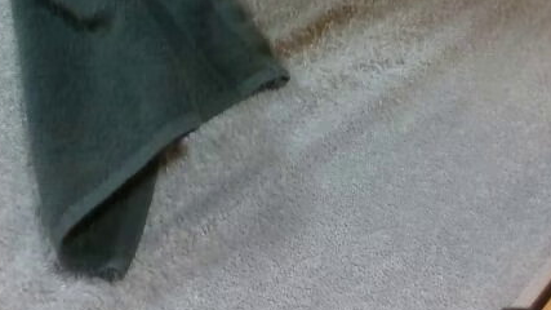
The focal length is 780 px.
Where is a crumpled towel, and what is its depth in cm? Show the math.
Pixel: (121, 47)
Endpoints: (22, 88), (259, 30)
Apparent span = √((259 - 22)² + (88 - 30)²) = 244 px
Real span ≈ 14.7 cm
Depth = focal length · real span / apparent span = 780 · 14.7 / 244 = 47.0 cm
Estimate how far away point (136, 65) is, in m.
0.461
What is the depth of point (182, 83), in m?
0.456
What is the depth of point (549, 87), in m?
0.518
